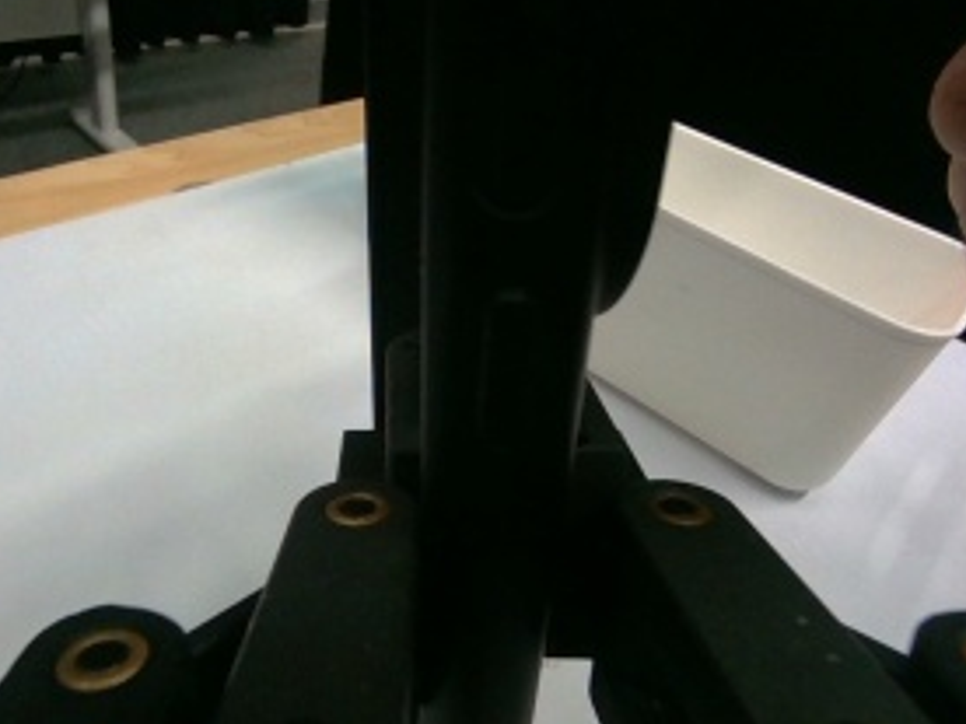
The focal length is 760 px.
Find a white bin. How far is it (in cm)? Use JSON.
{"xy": [792, 309], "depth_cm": 27.9}
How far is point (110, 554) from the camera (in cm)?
25.1
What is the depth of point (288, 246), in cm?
41.3
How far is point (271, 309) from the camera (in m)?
0.366
